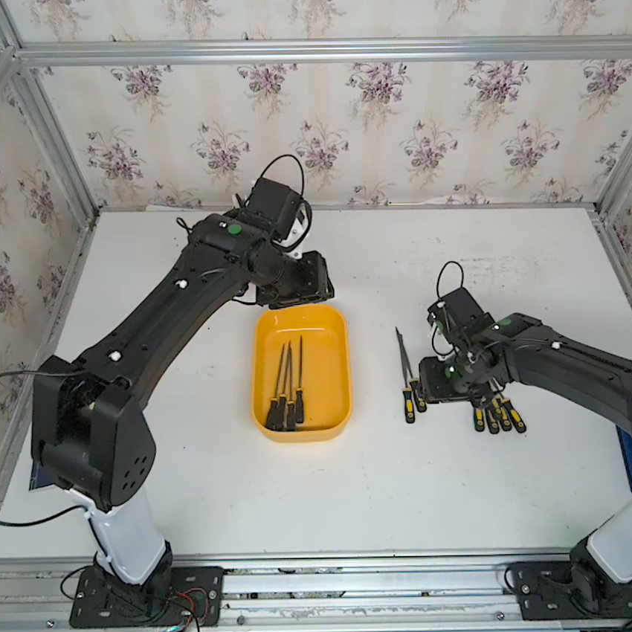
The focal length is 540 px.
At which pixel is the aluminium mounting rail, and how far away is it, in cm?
(436, 593), 76.4 cm
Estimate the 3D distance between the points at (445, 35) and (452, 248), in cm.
43.1
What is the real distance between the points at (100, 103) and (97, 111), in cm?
1.8
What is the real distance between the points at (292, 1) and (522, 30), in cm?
41.1
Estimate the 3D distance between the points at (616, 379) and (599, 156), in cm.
81.1
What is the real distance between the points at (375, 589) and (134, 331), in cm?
53.8
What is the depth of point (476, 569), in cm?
78.6
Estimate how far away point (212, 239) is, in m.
0.592
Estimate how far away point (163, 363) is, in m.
0.517
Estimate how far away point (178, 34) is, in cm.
96.4
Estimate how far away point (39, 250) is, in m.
1.090
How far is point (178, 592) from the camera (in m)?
0.745
